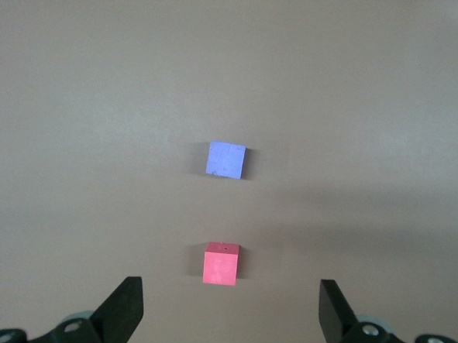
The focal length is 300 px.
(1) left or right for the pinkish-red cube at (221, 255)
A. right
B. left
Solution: B
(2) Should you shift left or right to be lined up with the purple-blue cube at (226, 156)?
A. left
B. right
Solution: A
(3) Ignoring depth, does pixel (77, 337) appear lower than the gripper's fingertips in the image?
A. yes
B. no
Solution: A
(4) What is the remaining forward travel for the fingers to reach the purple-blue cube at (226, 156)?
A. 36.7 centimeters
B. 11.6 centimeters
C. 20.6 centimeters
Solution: A
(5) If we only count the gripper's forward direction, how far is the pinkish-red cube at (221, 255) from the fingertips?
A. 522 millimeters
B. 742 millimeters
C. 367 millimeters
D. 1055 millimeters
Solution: C
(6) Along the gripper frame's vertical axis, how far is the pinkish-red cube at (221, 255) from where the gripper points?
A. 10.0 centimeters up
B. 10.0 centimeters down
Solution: B
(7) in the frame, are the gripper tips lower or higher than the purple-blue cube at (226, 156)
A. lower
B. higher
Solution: A
